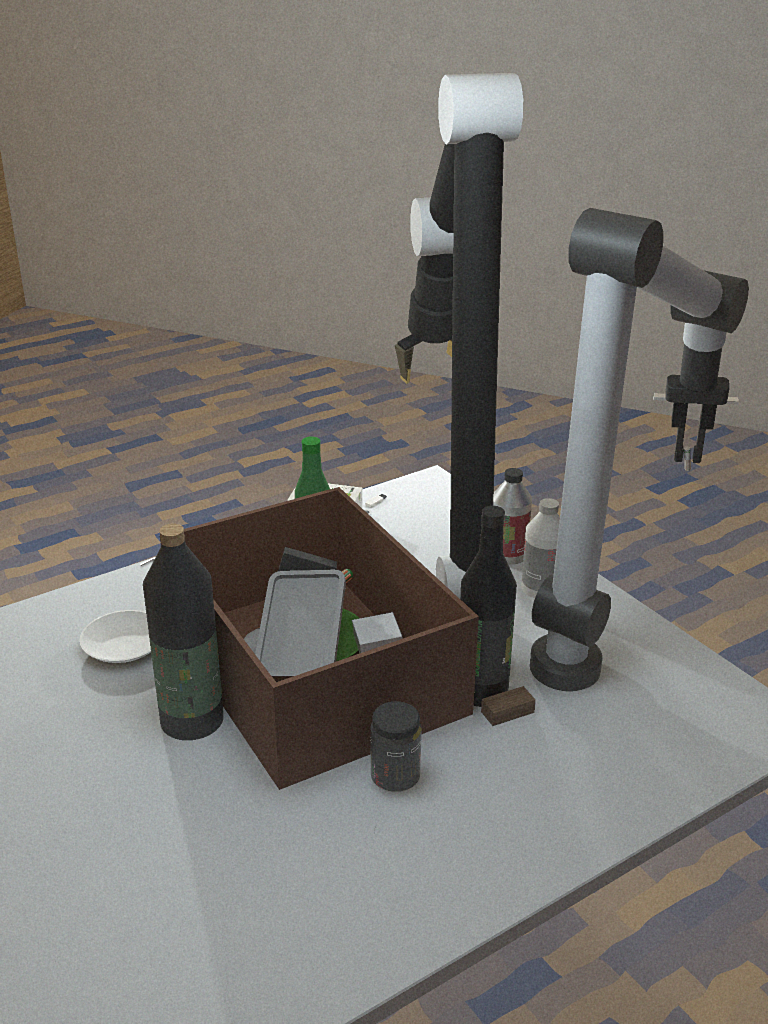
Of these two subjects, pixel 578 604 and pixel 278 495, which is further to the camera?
pixel 278 495

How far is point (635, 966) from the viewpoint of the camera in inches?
87.74

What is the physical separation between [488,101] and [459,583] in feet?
2.188

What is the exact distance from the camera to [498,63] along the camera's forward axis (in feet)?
13.049

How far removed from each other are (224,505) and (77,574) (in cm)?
56.9

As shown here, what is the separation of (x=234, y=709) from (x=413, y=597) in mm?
303

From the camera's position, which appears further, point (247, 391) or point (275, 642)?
point (247, 391)

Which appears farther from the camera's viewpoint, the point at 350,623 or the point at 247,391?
the point at 247,391

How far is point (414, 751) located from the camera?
1.430 metres

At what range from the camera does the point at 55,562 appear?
3457mm

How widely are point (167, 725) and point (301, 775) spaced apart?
20.7 cm

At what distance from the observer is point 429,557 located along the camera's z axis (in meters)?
1.936

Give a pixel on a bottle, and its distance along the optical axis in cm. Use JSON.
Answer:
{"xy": [514, 514], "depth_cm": 186.7}

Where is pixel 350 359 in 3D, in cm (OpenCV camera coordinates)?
(-14.2, -64.7, 479.4)

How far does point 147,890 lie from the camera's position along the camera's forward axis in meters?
1.322

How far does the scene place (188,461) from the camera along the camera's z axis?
4.020 metres

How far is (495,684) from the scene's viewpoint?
1.586m

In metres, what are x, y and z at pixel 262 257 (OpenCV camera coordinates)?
(-0.508, -1.064, 4.722)
